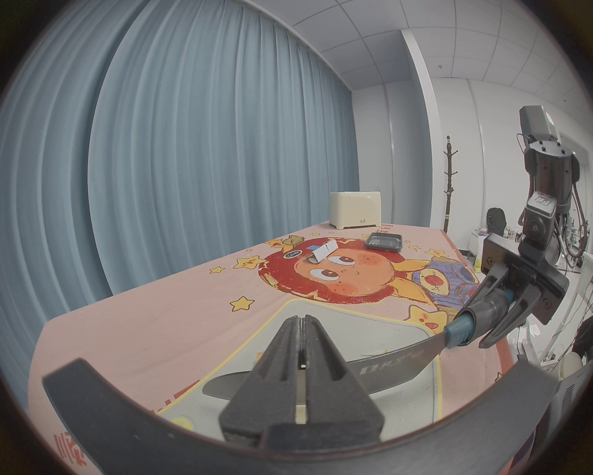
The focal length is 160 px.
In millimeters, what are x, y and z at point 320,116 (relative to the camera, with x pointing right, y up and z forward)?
(276, 1379, 1587)

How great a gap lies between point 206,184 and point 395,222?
283.5 cm

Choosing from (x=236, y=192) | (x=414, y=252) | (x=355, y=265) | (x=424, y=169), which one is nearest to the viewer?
(x=355, y=265)

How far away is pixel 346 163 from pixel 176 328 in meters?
2.592

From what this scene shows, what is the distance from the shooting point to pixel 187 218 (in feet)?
2.434

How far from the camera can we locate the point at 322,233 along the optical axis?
0.627 meters

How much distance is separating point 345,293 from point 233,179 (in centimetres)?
92.8

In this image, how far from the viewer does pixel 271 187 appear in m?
1.195

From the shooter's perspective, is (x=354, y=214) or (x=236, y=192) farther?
(x=236, y=192)

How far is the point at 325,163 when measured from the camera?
5.761ft

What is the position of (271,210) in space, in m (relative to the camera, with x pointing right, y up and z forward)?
(-0.190, 0.197, 1.219)

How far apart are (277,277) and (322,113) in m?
2.051

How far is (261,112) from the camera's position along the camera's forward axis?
0.959m

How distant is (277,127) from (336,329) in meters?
1.368

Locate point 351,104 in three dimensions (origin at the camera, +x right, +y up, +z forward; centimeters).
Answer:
(99.2, 236.3, 231.3)

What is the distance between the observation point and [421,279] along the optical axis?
25.0 centimetres

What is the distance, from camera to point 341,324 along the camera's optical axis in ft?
0.583

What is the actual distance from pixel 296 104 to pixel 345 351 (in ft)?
5.794

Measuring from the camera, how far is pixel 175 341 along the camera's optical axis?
0.484 ft

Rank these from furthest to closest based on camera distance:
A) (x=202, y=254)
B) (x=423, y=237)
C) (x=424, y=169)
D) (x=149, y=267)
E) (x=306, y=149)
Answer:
(x=424, y=169), (x=306, y=149), (x=202, y=254), (x=149, y=267), (x=423, y=237)

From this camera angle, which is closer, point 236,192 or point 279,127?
point 236,192

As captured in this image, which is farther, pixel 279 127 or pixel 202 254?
pixel 279 127

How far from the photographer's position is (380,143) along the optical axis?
2.346 m
